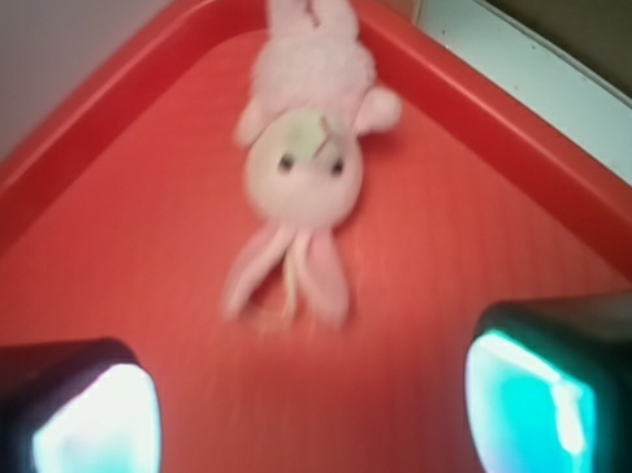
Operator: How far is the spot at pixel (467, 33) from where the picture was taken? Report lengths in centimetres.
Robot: About 15.9 cm
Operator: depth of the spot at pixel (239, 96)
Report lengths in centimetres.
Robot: About 16.7 cm
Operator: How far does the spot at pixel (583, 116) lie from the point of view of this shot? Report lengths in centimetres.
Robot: About 15.0 cm
